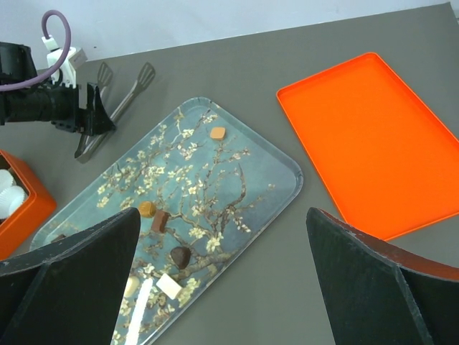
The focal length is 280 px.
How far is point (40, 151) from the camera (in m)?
0.66
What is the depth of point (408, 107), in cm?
46.7
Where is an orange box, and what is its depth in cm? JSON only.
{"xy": [39, 205], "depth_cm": 53.2}
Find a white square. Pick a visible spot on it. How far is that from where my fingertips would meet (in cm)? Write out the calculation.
Where the fingertips would meet: at (222, 213), depth ≈ 14.9 cm
White square: at (168, 285), depth ≈ 41.4 cm
Forward = object depth - fingertip depth = 41.4 - 14.9 = 26.5 cm
Right of the fingertips ≈ -8.7 cm
Down from the fingertips ≈ 14.3 cm
Total distance = √(forward² + right² + down²) = √(26.5² + (-8.7)² + 14.3²) = 31.3 cm
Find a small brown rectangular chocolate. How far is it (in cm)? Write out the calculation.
Pixel: (158, 226)
Opposite edges: (157, 232), (162, 210)
Size in the image = √((162 - 157)² + (232 - 210)²) = 23 px
Physical size ≈ 3.6 cm
Depth = focal length × physical size / size in the image = 280 × 3.6 / 23 = 43.8 cm
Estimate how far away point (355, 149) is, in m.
0.46
